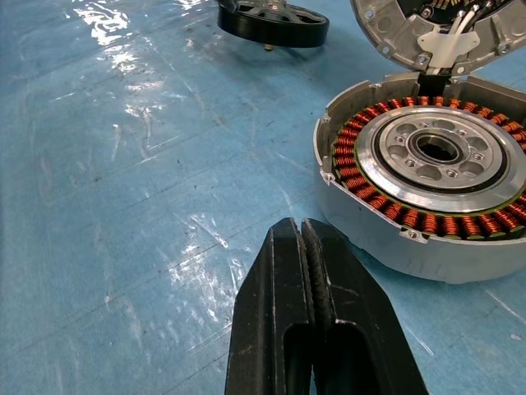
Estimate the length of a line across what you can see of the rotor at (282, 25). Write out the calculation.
True size ≈ 7.8 cm
Edge pixels: (218, 25), (329, 25)
Apparent size = 329 - 218 = 111 px
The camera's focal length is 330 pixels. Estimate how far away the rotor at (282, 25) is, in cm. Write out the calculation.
Depth = focal length · true size / apparent size = 330 · 7.8 / 111 = 23.2 cm
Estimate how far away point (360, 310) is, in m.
0.062
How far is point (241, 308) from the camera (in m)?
0.067
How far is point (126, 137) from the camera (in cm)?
20.2
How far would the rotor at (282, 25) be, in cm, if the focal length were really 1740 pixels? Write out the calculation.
Depth = focal length · true size / apparent size = 1740 · 7.8 / 111 = 122.3 cm
